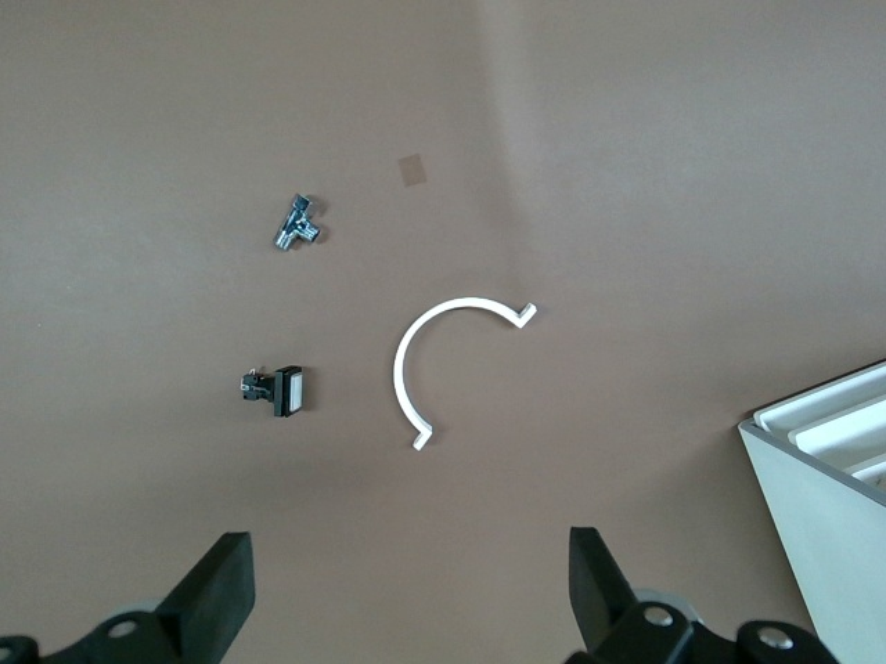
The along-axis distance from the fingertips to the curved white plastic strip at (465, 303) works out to forty-two centimetres.
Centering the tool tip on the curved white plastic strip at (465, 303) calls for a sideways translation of three centimetres to the right.
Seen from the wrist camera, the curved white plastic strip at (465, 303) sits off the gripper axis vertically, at six centimetres up.
